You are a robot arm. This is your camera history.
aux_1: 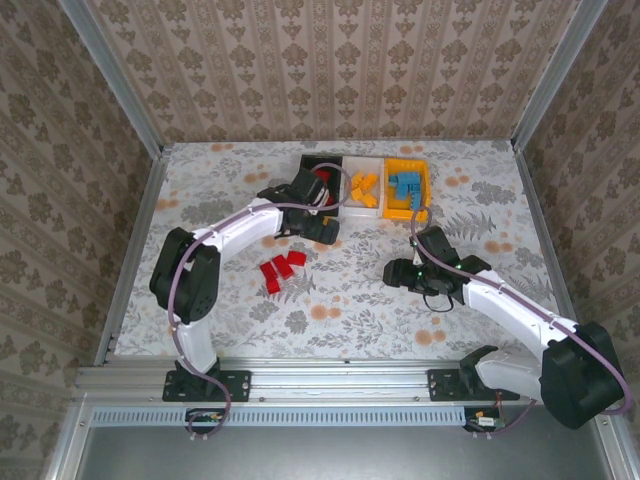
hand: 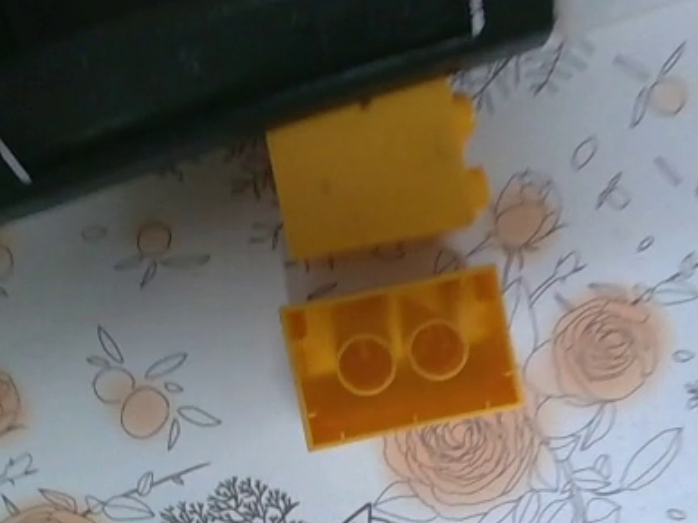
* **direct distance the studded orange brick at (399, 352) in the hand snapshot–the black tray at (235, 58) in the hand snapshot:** 6.8 centimeters
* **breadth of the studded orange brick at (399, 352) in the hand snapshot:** 3.1 centimeters
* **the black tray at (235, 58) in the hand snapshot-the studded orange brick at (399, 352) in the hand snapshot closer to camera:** the black tray
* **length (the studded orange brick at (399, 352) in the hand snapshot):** 4.7 centimeters
